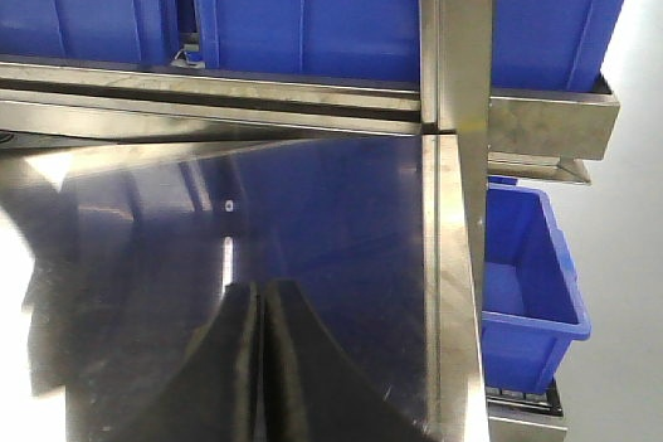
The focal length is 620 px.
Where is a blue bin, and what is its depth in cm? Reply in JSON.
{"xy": [518, 358], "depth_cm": 98.2}
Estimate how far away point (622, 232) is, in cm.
158.7
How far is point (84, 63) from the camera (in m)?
0.752
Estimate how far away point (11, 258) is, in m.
0.563
